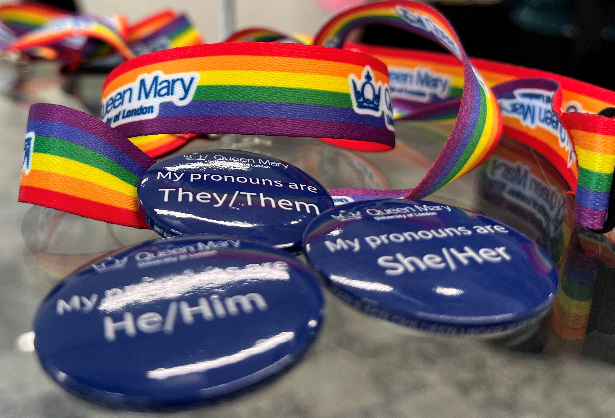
Query: How long is the round button badge located at <176, 321> at its longest point, in centimetres?
Result: 4.4 centimetres
Query: Give an estimate of the distance between the she/her badge located at <432, 265> and the round button badge located at <176, 321>. (Unit: centimetres)
Result: 4.4 centimetres
Query: what length is the she/her badge located at <432, 265>
(Unit: centimetres)
Result: 4.4 centimetres
